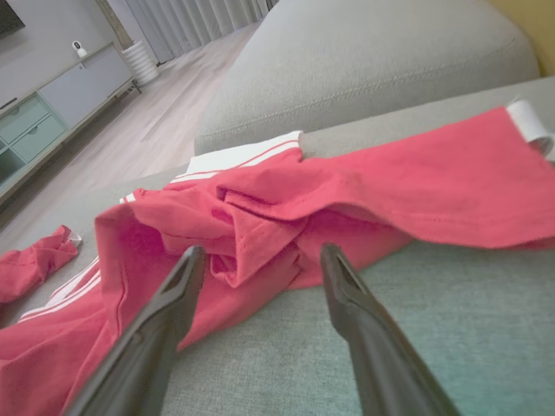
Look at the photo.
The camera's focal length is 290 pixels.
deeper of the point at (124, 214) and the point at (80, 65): the point at (80, 65)
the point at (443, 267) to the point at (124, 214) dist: 16.5 centimetres
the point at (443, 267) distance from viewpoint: 14.2 centimetres
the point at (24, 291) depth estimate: 26.0 centimetres
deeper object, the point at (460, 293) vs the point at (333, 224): the point at (333, 224)
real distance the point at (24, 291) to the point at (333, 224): 31.3 centimetres
